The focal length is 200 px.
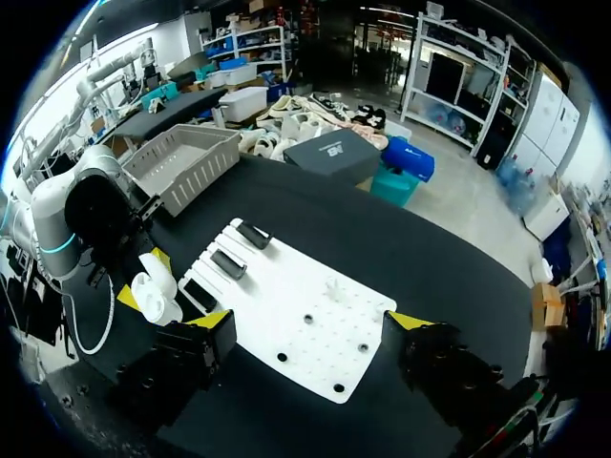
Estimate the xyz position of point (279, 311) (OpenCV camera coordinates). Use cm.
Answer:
(-4.0, 9.5, 25.1)

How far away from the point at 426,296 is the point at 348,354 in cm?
15.0

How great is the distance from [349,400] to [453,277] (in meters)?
0.258

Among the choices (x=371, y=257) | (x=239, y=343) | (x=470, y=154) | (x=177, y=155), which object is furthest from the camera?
(x=470, y=154)

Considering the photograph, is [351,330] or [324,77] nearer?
[351,330]

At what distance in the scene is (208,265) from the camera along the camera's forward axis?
28.7cm

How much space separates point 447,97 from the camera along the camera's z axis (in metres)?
1.651

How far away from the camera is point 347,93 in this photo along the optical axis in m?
2.887

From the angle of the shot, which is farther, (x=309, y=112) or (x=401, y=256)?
(x=309, y=112)

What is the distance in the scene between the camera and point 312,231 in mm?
331

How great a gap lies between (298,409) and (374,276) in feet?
0.717

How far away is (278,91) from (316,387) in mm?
3498

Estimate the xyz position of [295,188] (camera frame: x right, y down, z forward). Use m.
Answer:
(-0.028, -0.102, 0.390)

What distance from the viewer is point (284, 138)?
873 millimetres

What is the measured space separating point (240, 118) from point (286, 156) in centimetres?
110.7

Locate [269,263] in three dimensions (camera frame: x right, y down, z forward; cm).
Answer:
(-5.9, 3.6, 29.0)

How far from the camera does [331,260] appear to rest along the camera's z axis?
11.91 inches

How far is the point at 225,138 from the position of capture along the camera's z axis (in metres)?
0.425

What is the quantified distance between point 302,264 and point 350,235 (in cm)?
9.8

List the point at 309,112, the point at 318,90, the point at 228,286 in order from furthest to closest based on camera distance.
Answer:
the point at 318,90 → the point at 309,112 → the point at 228,286

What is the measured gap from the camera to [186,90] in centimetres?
213.8

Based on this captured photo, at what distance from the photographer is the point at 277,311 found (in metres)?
0.251

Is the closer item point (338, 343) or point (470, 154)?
point (338, 343)
